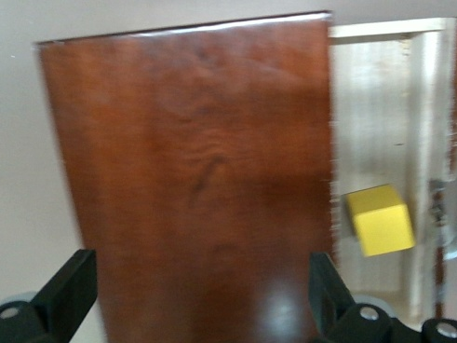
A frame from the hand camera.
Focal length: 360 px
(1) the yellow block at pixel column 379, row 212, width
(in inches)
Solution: 2.0 in
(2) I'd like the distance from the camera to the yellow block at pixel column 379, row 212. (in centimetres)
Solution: 34.9 cm
